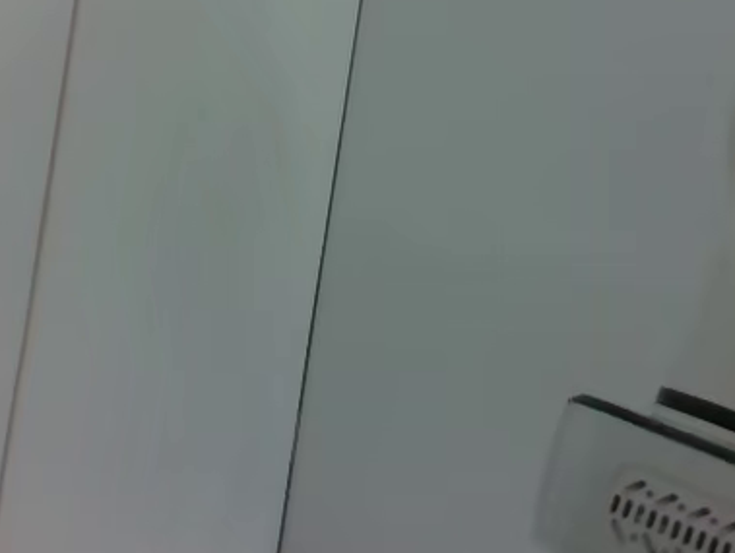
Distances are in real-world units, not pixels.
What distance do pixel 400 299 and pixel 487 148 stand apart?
0.15 metres

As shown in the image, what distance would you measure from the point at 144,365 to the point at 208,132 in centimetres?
16.6

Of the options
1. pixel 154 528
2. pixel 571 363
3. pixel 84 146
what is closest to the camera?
pixel 84 146

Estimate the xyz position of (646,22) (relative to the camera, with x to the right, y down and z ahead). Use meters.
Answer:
(0.220, -0.202, 0.943)

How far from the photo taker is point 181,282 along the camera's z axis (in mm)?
807

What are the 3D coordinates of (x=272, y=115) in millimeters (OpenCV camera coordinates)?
(-73, -123, 896)

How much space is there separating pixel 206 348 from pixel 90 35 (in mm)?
274

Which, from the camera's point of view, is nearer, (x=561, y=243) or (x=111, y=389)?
(x=111, y=389)

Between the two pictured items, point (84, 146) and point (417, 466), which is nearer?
point (84, 146)

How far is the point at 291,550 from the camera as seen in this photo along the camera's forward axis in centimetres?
103.2

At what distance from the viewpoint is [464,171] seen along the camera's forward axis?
0.99 metres

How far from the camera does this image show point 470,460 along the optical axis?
38.84 inches

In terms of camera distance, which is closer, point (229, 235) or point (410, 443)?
point (229, 235)

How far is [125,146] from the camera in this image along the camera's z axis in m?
0.72

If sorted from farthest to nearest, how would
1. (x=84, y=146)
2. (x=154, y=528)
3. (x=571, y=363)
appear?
(x=571, y=363) > (x=154, y=528) > (x=84, y=146)

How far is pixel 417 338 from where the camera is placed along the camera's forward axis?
1.00 metres

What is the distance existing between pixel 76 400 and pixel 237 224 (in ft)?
0.69

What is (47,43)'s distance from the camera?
2.073ft

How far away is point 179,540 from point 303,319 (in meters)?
0.23

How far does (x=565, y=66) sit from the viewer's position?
3.158 feet

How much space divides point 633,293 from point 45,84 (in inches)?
20.04

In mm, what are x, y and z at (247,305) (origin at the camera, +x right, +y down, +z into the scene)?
(-93, 23, 908)

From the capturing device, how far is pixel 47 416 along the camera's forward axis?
0.69 metres
